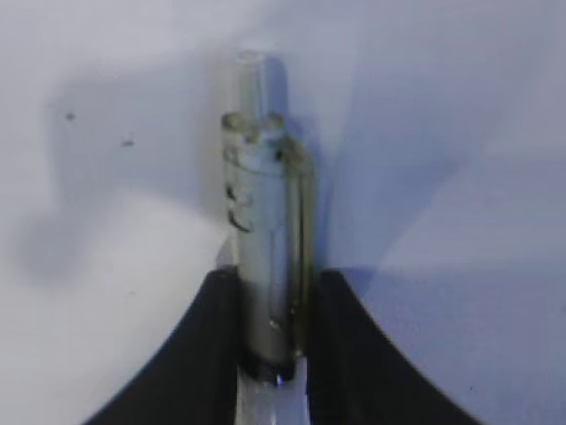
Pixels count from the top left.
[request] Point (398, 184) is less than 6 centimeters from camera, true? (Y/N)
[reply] N.
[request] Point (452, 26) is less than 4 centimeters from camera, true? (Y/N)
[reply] N.
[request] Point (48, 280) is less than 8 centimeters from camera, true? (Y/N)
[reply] N.
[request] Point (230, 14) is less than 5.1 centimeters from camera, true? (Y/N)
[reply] N.
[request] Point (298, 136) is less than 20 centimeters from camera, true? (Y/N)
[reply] Y.
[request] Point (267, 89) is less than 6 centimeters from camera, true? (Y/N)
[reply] N.
